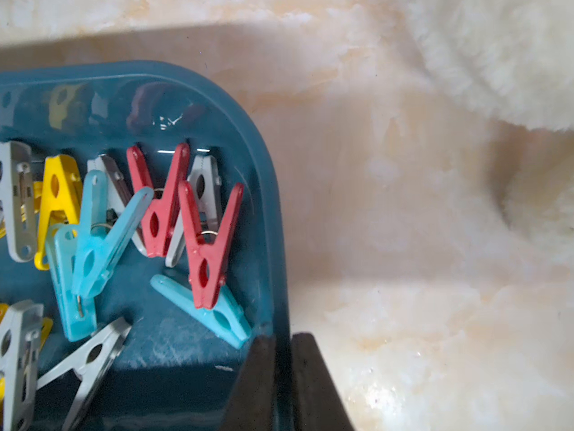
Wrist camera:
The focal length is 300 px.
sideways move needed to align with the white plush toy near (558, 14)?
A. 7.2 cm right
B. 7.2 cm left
A. 7.2 cm right
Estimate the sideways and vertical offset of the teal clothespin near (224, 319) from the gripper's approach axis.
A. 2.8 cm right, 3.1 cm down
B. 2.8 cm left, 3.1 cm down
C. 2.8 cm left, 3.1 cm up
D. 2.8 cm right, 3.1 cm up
B. 2.8 cm left, 3.1 cm down
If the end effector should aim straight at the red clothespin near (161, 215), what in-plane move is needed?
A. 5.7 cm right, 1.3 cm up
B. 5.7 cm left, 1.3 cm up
B. 5.7 cm left, 1.3 cm up
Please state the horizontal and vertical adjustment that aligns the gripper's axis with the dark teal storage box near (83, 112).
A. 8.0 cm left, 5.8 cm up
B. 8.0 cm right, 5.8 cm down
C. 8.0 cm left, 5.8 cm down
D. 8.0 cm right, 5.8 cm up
A. 8.0 cm left, 5.8 cm up
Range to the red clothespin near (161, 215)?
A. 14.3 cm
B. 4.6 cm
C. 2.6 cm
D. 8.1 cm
A. 14.3 cm
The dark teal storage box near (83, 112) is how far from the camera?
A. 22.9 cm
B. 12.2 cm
B. 12.2 cm
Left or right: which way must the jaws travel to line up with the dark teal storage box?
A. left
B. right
A. left
